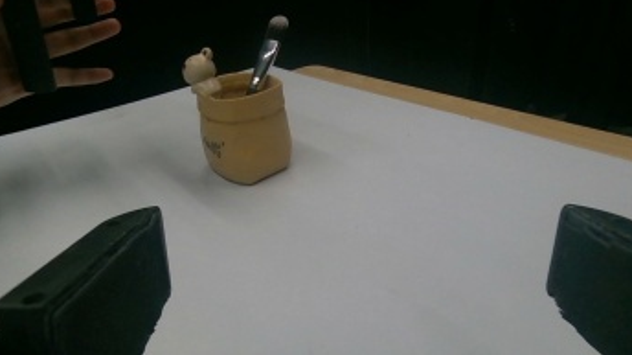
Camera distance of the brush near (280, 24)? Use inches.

About 13.5 in

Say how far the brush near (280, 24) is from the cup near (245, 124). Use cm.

About 9.8 cm

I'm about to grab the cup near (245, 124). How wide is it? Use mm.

About 75 mm

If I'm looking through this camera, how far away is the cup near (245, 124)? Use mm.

About 317 mm

